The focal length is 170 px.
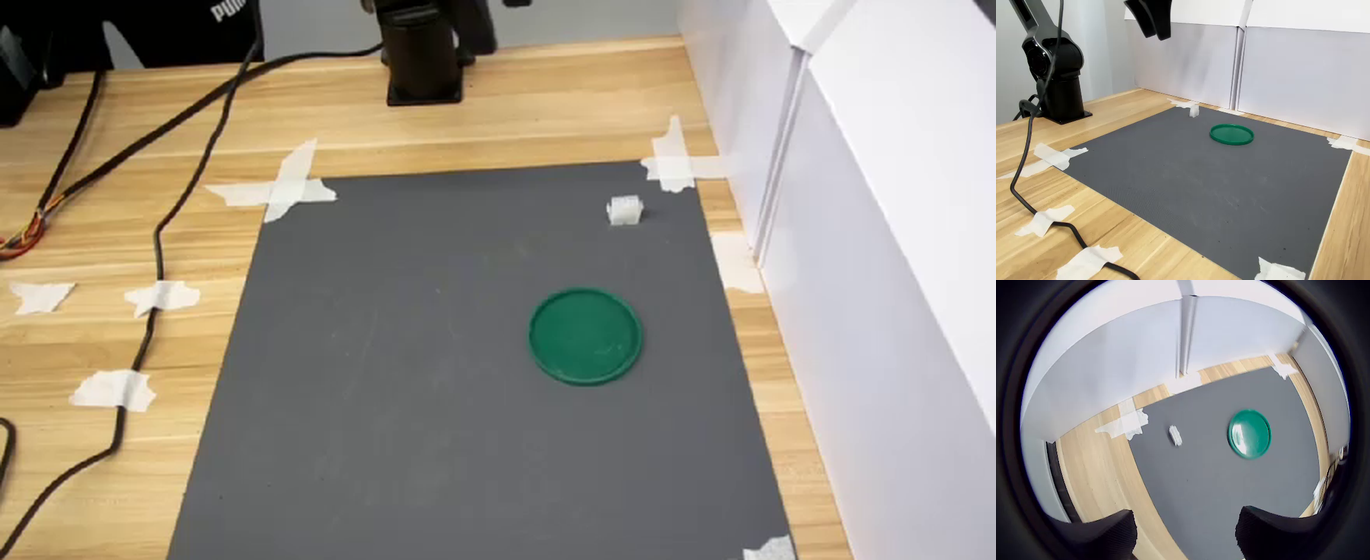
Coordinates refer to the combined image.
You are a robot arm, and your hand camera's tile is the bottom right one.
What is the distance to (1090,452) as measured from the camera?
0.255 metres

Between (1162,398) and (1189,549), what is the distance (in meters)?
0.288

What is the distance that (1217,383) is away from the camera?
0.986 feet

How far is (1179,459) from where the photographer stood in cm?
25.7

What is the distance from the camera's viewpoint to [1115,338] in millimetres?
143

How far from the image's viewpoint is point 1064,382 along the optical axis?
0.145 m

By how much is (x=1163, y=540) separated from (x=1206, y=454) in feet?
0.588

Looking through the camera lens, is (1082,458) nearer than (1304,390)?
Yes

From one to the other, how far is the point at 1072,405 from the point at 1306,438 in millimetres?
469

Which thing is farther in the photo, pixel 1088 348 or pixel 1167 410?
pixel 1167 410

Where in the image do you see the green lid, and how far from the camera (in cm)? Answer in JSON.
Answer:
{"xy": [1250, 433], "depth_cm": 26.8}

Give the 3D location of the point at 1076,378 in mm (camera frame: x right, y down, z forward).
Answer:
(-137, -55, 160)

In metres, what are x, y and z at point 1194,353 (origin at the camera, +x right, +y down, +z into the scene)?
(0.017, -0.106, 0.246)

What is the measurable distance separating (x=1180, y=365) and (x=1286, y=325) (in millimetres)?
266

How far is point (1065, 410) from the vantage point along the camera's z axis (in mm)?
200

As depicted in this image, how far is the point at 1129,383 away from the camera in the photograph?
24.5 cm

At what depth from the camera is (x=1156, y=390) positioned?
294 mm

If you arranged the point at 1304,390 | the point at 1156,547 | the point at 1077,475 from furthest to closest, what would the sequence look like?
the point at 1304,390, the point at 1077,475, the point at 1156,547

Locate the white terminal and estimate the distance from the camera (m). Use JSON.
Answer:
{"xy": [1175, 436], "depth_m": 0.248}
